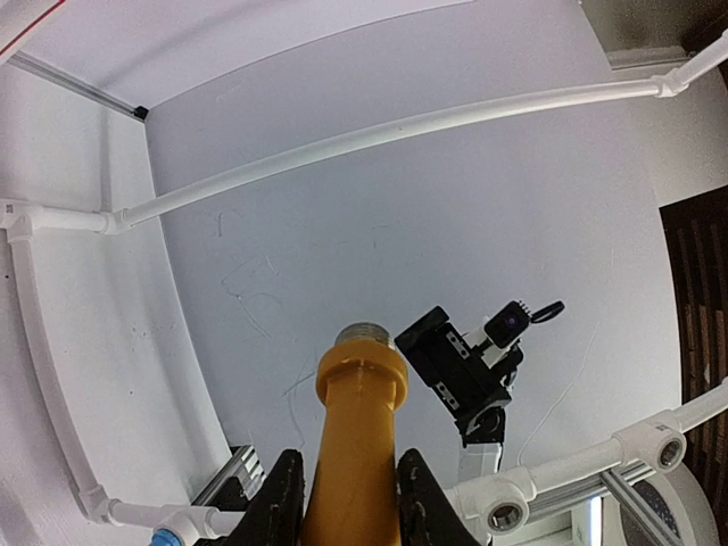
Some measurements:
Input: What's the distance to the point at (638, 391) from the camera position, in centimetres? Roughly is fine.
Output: 62 centimetres
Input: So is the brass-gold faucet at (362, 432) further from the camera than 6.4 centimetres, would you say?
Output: yes
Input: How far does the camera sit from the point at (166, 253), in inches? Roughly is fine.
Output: 27 inches
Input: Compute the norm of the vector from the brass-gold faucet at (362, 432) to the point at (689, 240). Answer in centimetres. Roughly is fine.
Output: 243 centimetres
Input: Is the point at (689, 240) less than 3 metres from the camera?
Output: yes
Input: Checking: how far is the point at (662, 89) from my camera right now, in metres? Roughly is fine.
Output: 0.40 metres
